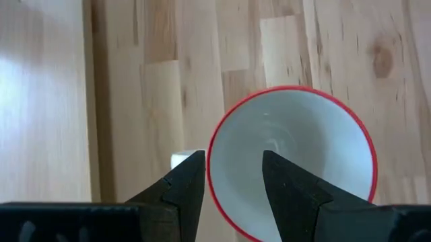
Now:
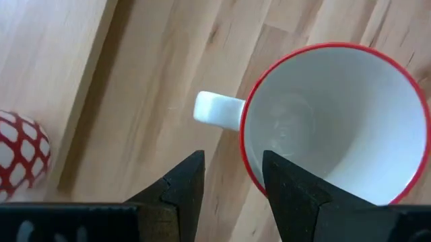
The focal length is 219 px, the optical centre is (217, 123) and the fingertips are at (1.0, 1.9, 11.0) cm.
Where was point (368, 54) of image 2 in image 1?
[310, 93]
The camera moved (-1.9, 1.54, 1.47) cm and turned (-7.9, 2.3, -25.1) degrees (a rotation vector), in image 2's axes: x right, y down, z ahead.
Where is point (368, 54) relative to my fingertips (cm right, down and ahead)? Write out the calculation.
Same point in image 1: (310, 93)
Lens distortion: small
Without the rotation = (310, 93) rotated by (7.9, -2.3, 25.1) degrees = (312, 104)
Parallax in x = 312 - 368 = -56 px
Pixels from centre = 312 - 217 = 95 px
Depth = (focal length * move right - pixels from centre * move ahead) / parallax = (219 * (-1.9) - 95 * 1.47) / (-56) = (-416.1 - 139.65) / (-56) = -555.75 / (-56) = 9.9 cm
Right of the camera = (x - centre x) * depth / focal length = (368 - 217) * 9.9 / 219 = 6.8 cm
Down from the camera = (y - centre y) * depth / focal length = (54 - 123) * 9.9 / 219 = -3.1 cm
Offset = (right, down, depth) - fingertips = (6.8, -3.1, 9.9) - (1.0, 1.9, 11.0) = (5.8, -5.0, -1.1) cm
Would the fingertips close on that exact spot? no
